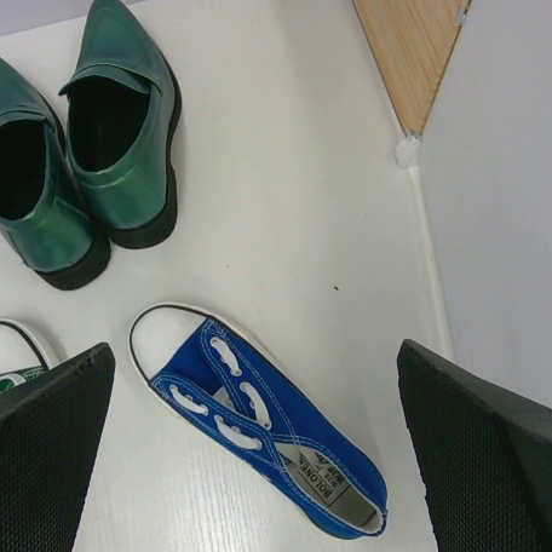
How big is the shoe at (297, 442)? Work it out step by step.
Actual size ~ 24.1 cm
Edge pixels: (139, 316), (386, 513)
Size in the image = sqrt((386 - 139)**2 + (513 - 316)**2) = 316 px
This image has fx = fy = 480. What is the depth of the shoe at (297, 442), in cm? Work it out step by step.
Depth = focal length * actual size / size in the image = 480 * 24.1 / 316 = 36.6 cm
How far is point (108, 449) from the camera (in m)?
0.405
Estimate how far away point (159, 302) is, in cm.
44.7
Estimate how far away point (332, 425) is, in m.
0.370
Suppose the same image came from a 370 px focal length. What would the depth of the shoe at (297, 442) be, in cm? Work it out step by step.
Depth = focal length * actual size / size in the image = 370 * 24.1 / 316 = 28.2 cm
